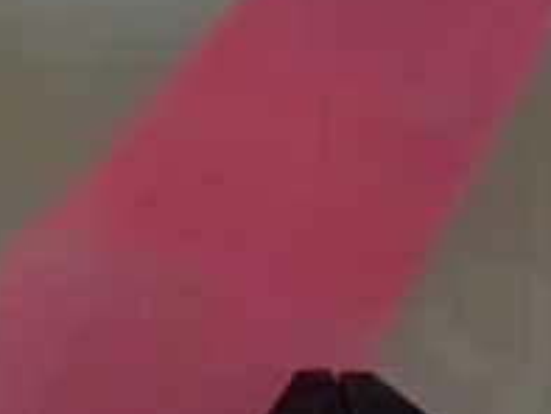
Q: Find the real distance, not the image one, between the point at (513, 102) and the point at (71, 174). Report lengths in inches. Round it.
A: 3
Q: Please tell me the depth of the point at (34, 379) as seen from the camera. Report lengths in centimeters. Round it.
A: 12
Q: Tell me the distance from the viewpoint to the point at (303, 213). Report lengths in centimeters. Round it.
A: 14
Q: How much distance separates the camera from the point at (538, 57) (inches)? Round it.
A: 6
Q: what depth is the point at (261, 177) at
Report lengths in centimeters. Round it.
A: 14
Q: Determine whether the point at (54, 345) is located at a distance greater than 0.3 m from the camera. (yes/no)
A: no
